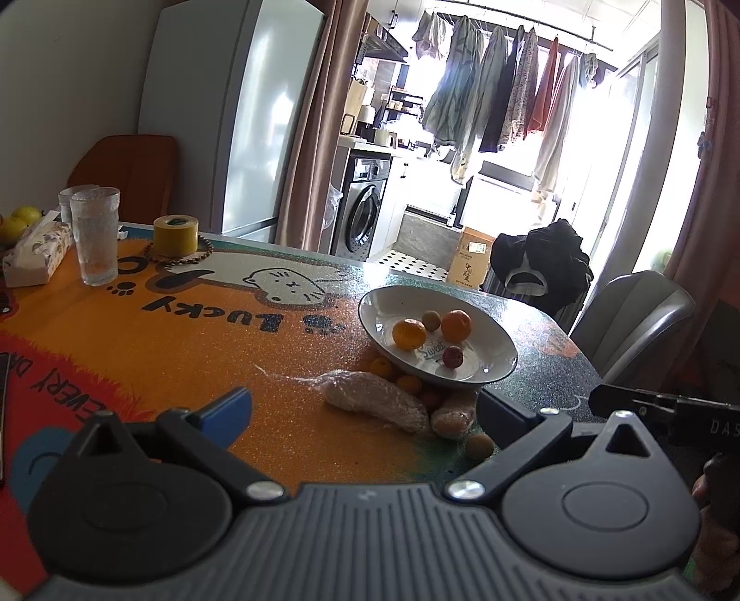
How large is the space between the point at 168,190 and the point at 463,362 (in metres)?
0.99

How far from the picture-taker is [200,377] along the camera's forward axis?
29.6 cm

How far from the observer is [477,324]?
0.46m

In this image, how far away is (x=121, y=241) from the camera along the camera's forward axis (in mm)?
500

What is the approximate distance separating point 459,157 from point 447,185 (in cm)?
78.9

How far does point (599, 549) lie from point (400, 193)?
2.71m

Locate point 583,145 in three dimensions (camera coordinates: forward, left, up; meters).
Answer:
(1.708, -1.428, 1.057)

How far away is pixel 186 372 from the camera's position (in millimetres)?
296

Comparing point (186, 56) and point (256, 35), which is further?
point (186, 56)

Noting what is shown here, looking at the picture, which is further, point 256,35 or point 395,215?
point 395,215

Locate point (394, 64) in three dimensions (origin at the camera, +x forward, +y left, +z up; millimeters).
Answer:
(2440, -265, 2130)

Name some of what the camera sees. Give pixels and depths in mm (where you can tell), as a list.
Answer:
- tissue box (34, 252)
- yellow tape roll (176, 235): 481 mm
- white plate (490, 345): 429 mm
- grey chair (634, 319): 881 mm
- loose longan (479, 446): 278 mm

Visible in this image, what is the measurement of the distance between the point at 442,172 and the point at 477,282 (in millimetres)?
985

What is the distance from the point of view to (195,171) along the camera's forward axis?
947 mm

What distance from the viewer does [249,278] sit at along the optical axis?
0.49 metres

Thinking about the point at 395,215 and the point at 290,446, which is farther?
the point at 395,215

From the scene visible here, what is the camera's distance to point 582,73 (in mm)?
1502

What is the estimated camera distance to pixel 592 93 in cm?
156.0
